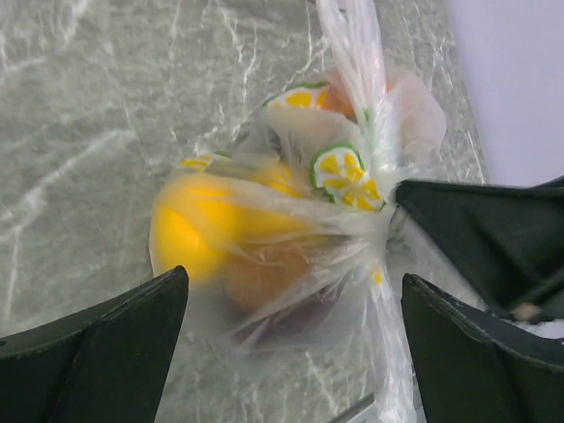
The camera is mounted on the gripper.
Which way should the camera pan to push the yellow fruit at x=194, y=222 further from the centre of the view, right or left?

right

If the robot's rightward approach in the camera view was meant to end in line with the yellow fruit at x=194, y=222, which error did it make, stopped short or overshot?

overshot

